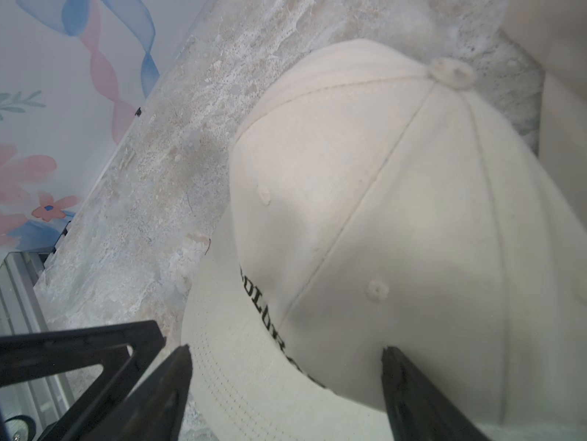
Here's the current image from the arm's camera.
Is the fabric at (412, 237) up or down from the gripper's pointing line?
up
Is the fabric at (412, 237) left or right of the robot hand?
right
